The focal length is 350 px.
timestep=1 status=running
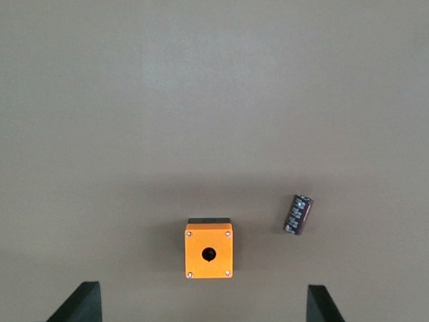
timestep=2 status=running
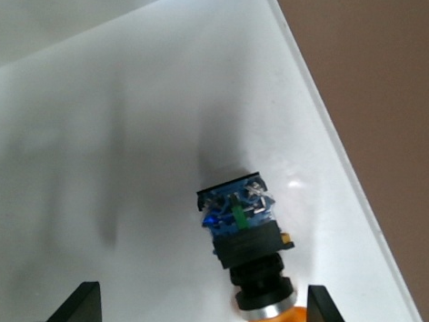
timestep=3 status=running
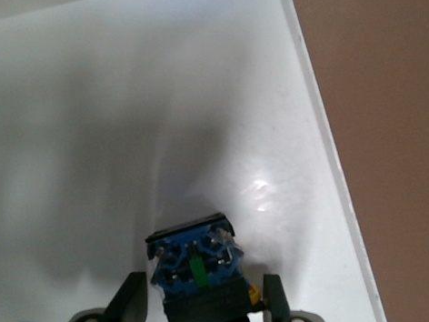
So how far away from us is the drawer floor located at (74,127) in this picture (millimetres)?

The drawer floor located at (74,127) is at a depth of 165 millimeters.

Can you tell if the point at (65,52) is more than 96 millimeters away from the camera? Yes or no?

yes

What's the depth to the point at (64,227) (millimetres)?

From the lens, the point at (64,227) is about 165 millimeters away.

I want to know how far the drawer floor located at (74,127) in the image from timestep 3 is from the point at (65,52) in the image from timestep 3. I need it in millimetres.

Measured point to point, the drawer floor located at (74,127) in the image from timestep 3 and the point at (65,52) in the image from timestep 3 are 35 millimeters apart.

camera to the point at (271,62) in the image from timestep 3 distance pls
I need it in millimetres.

Seen from the camera, the point at (271,62) in the image from timestep 3 lies at a depth of 167 millimeters.

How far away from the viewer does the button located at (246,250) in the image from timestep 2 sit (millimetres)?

The button located at (246,250) in the image from timestep 2 appears at a camera distance of 171 millimeters.

